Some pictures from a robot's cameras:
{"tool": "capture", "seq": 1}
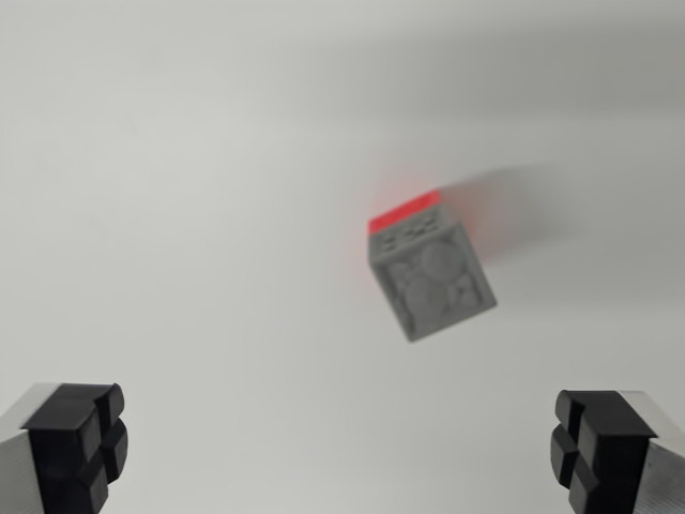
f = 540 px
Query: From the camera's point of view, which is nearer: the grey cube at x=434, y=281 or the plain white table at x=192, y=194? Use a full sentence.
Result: The nearer to the camera, of the grey cube at x=434, y=281 and the plain white table at x=192, y=194, is the grey cube.
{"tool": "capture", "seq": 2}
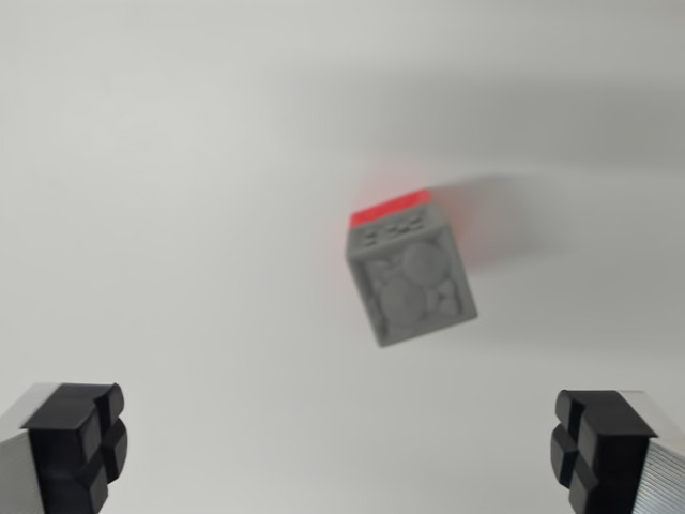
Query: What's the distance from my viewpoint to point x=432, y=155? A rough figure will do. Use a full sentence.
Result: Looking through the camera, point x=432, y=155 is about 36cm away.
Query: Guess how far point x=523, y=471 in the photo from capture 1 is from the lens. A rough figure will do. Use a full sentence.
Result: The depth of point x=523, y=471 in the photo from capture 1 is 46cm.
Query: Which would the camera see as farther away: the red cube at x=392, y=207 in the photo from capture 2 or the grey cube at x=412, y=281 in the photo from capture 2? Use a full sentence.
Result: Of the two, the red cube at x=392, y=207 in the photo from capture 2 and the grey cube at x=412, y=281 in the photo from capture 2, the farther is the red cube.
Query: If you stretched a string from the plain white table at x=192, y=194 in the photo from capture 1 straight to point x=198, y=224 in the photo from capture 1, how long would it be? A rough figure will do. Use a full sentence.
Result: The Euclidean distance from the plain white table at x=192, y=194 in the photo from capture 1 to point x=198, y=224 in the photo from capture 1 measures 2cm.
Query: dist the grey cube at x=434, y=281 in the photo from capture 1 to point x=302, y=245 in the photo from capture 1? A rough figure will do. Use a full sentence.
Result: Measured point to point, the grey cube at x=434, y=281 in the photo from capture 1 and point x=302, y=245 in the photo from capture 1 are 14cm apart.
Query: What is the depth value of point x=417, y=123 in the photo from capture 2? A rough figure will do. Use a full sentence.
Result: The z-distance from the camera to point x=417, y=123 in the photo from capture 2 is 35cm.
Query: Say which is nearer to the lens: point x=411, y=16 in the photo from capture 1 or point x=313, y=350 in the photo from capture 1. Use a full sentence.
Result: Of point x=313, y=350 in the photo from capture 1 and point x=411, y=16 in the photo from capture 1, the one nearer the lens is point x=411, y=16 in the photo from capture 1.
